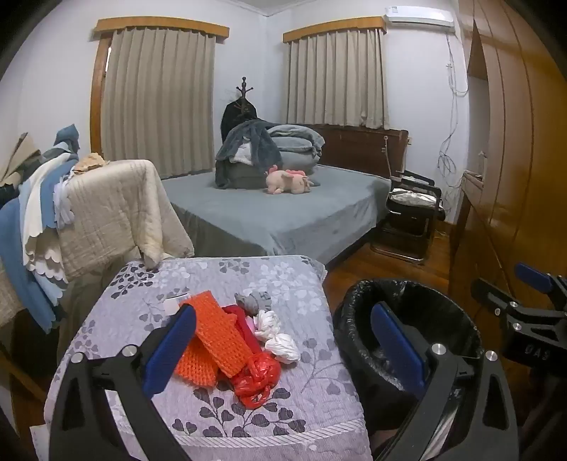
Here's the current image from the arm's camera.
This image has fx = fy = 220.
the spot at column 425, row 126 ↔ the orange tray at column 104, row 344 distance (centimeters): no orange tray visible
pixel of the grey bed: column 284, row 209
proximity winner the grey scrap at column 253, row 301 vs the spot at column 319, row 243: grey scrap at column 253, row 301
